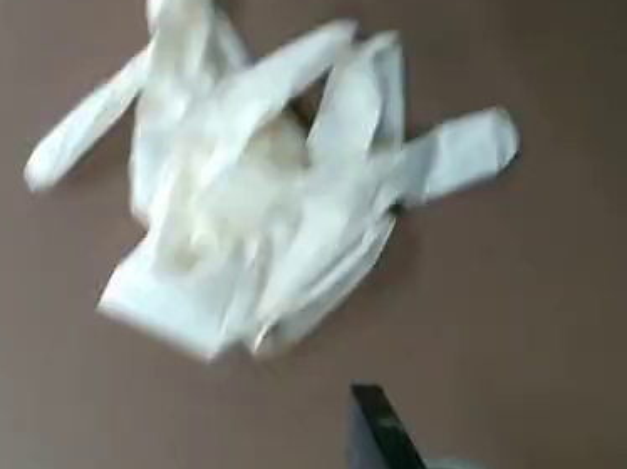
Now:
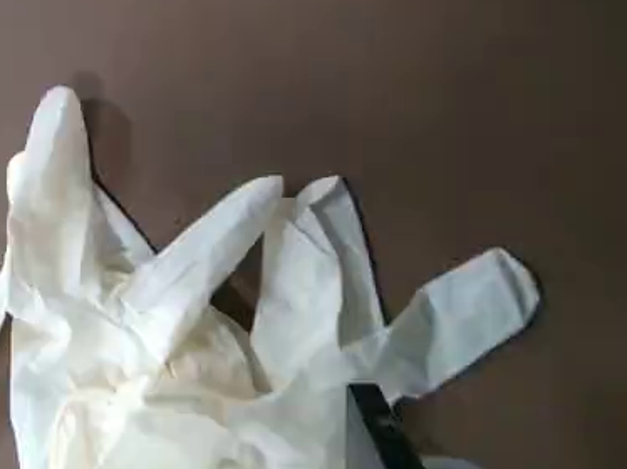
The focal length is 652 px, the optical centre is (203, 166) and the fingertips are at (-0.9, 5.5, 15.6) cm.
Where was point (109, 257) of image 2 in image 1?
[221, 58]
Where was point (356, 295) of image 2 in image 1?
[388, 121]
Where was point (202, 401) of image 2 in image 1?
[268, 170]
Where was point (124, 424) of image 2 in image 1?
[215, 174]
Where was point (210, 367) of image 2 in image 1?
[277, 150]
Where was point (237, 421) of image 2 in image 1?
[289, 187]
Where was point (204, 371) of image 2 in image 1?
[272, 152]
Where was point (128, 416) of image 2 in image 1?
[217, 169]
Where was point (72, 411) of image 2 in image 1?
[180, 157]
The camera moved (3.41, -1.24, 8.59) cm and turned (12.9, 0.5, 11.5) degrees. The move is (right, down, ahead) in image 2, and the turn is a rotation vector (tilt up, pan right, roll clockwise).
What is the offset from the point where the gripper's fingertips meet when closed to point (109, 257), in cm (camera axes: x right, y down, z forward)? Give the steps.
Match in image 1: (221, 58)
Lens distortion: small
Without the rotation = (221, 58) rotated by (-12.9, -0.5, -11.5) degrees = (208, 204)
Parallax in x = 208 - 109 = 99 px
Pixels from centre = 208 - 203 = 5 px
Depth = (focal length · move right - pixels from centre · move ahead) / parallax = (652 · 3.41 - 5 · 8.59) / 99 = (2223.32 - 42.95) / 99 = 2180.37 / 99 = 22.0 cm
Right of the camera = (x - centre x) · depth / focal length = (109 - 203) · 22.0 / 652 = -3.2 cm
Down from the camera = (y - centre y) · depth / focal length = (257 - 166) · 22.0 / 652 = 3.1 cm
Offset = (right, down, depth) - fingertips = (-3.2, 3.1, 22.0) - (-0.9, 5.5, 15.6) = (-2.3, -2.4, 6.4) cm
Would the fingertips close on that exact spot? no
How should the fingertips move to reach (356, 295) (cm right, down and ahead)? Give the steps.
Match in image 1: (388, 121)
Lens distortion: small
Without the rotation = (388, 121) rotated by (-12.9, -0.5, -11.5) degrees = (385, 232)
Parallax in y = 232 - 295 = -63 px
Pixels from centre = 232 - 166 = 66 px
Depth = (focal length · move down - pixels from centre · move ahead) / parallax = (652 · (-1.24) - 66 · 8.59) / (-63) = (-808.48 - 566.94) / (-63) = -1375.42 / (-63) = 21.8 cm
Right of the camera = (x - centre x) · depth / focal length = (356 - 203) · 21.8 / 652 = 5.1 cm
Down from the camera = (y - centre y) · depth / focal length = (295 - 166) · 21.8 / 652 = 4.3 cm
Offset = (right, down, depth) - fingertips = (5.1, 4.3, 21.8) - (-0.9, 5.5, 15.6) = (6.0, -1.2, 6.2) cm
Would the fingertips close on that exact spot? no
